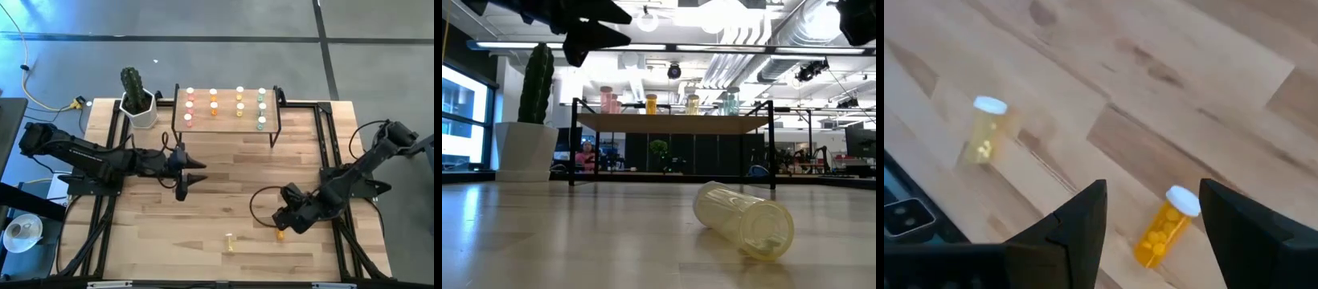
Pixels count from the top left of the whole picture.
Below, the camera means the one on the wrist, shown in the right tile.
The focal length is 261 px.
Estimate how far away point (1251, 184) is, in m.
0.185
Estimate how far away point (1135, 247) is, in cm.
21.9
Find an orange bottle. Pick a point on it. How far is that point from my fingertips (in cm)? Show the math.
Where the fingertips would meet: at (1157, 189), depth ≈ 10.9 cm
Orange bottle: at (1161, 227), depth ≈ 19.7 cm
Forward = object depth - fingertip depth = 19.7 - 10.9 = 8.8 cm
Right of the fingertips ≈ 1.2 cm
Down from the fingertips ≈ 4.4 cm
Distance = √(forward² + right² + down²) = √(8.8² + 1.2² + 4.4²) = 9.9 cm
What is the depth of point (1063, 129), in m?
0.234
